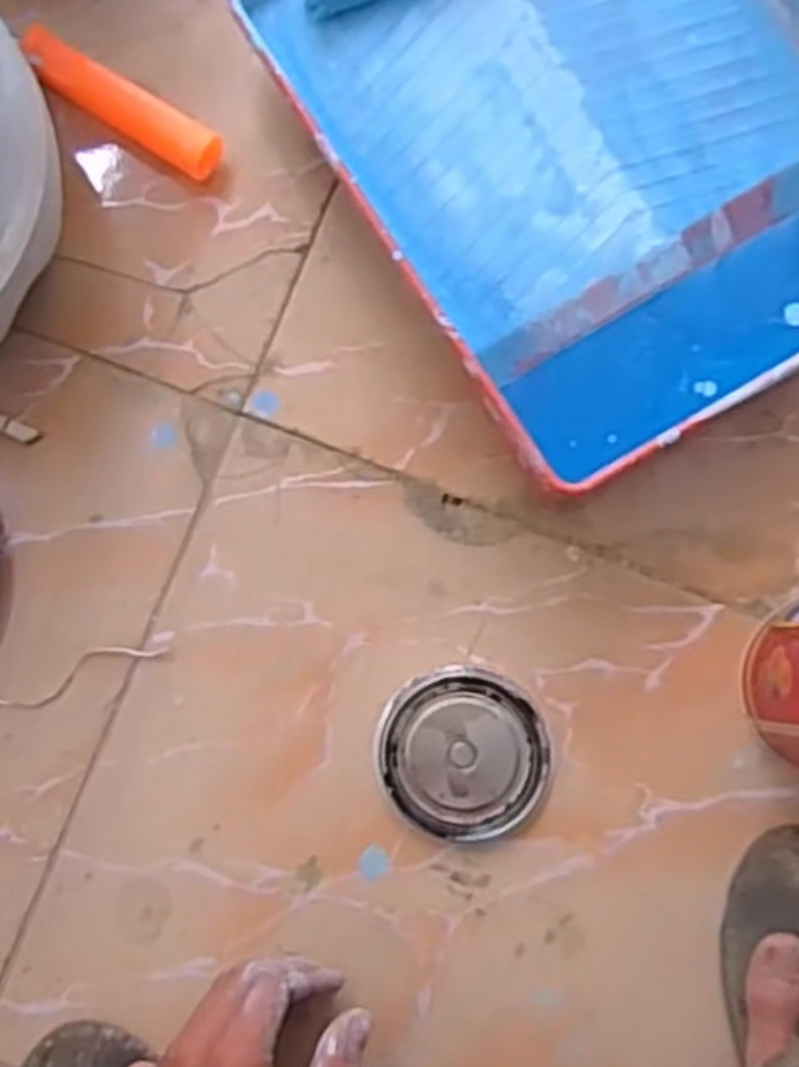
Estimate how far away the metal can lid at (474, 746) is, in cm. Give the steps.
Endpoints: (465, 667), (465, 846)
Real span ≈ 10.1 cm
Span in the image = 846 - 667 = 179 px
Focal length ≈ 1060 px
Distance from the camera = focal length * real span / span in the image = 1060 * 10.1 / 179 = 59.8 cm
